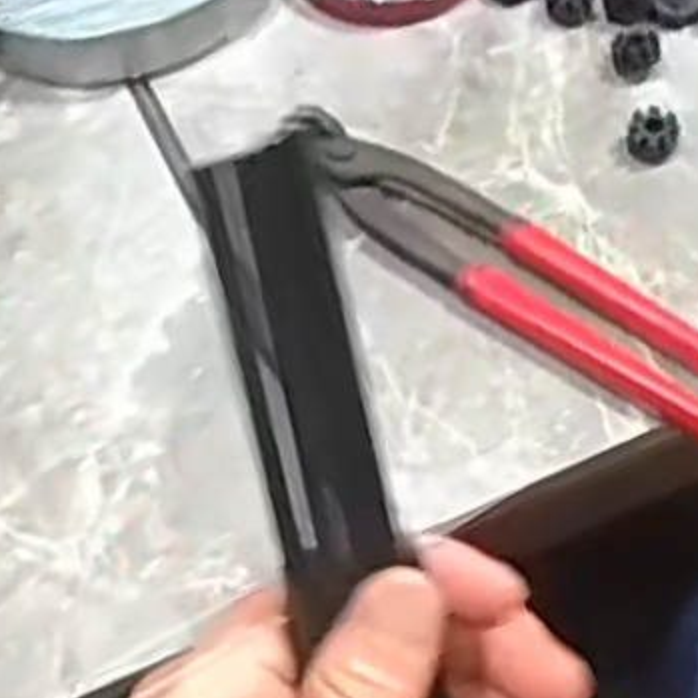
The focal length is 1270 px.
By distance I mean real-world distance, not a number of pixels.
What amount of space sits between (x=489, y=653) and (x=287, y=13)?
0.324 meters

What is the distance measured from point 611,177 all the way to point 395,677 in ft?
0.883

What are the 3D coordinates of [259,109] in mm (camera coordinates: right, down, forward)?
(-34, -91, 495)

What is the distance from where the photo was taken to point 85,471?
1.356ft

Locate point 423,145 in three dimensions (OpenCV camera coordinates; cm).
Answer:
(2.8, -7.5, 47.7)

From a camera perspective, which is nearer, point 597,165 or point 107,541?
point 107,541

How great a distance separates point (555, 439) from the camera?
40.5 cm

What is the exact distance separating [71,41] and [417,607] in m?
0.337

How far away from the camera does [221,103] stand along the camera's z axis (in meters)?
0.499

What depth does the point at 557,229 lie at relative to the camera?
1.502 feet

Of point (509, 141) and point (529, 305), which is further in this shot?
point (509, 141)

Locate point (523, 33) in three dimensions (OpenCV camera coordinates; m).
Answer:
(0.070, -0.125, 0.512)

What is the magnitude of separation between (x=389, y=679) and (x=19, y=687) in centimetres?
16.5

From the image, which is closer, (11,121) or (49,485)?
(49,485)

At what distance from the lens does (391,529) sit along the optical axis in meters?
0.257

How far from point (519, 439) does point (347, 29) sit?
198 millimetres

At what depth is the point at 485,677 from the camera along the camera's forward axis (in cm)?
27.3

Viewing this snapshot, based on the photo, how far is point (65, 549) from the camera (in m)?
0.397

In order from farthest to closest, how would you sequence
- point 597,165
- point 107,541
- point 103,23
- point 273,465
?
point 103,23 > point 597,165 > point 107,541 > point 273,465

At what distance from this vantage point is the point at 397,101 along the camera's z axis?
49.2 cm

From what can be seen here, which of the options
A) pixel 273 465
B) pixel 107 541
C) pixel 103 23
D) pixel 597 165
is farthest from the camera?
pixel 103 23

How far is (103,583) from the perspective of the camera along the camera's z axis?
1.275 feet

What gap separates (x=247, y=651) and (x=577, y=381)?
193mm
